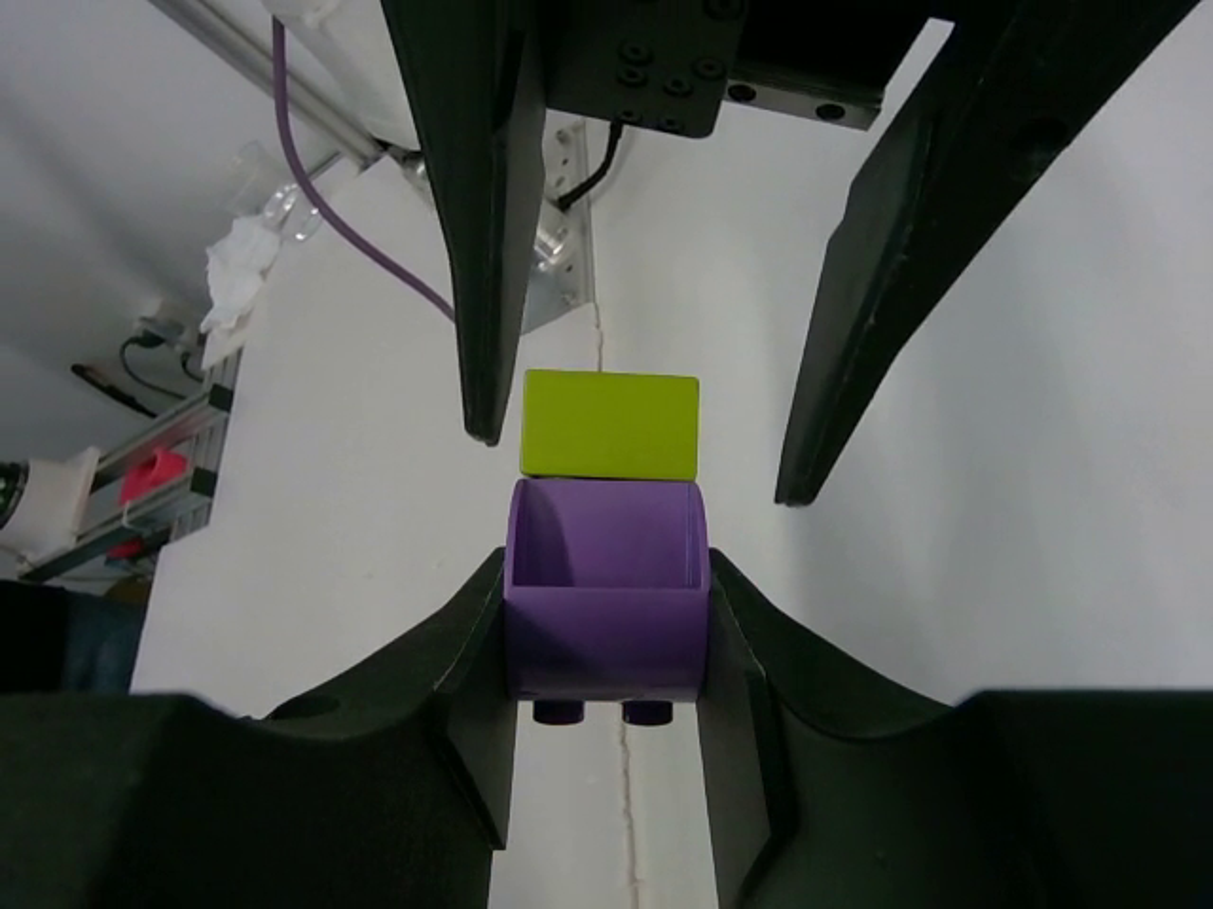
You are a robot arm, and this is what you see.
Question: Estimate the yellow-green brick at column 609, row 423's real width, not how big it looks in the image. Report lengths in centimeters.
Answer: 1.9cm.

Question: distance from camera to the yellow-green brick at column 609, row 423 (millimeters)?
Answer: 134mm.

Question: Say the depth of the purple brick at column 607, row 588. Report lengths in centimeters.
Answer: 12.6cm.

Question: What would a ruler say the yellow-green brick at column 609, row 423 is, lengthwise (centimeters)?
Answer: 3.1cm.

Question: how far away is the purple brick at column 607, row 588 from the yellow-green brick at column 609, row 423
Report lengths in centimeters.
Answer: 2.9cm.

